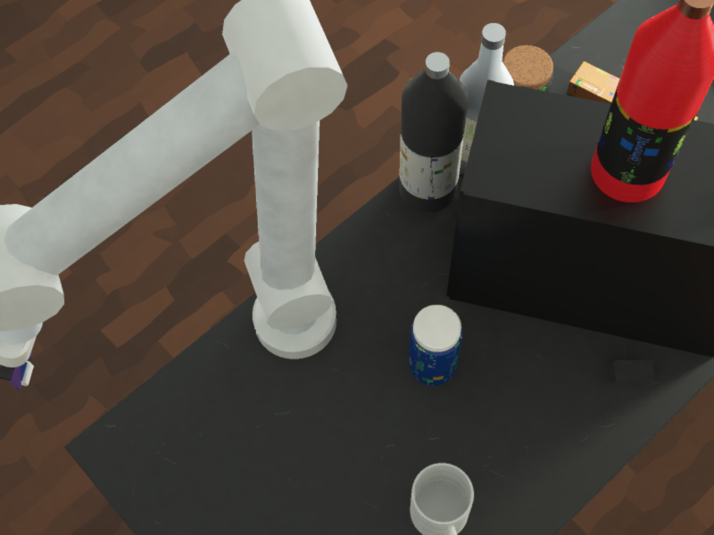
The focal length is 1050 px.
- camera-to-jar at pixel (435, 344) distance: 1.3 m
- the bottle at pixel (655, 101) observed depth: 1.0 m
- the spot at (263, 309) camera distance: 1.3 m
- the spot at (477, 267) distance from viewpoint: 1.4 m
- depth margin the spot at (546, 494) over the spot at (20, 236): 0.4 m
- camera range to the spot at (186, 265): 2.3 m
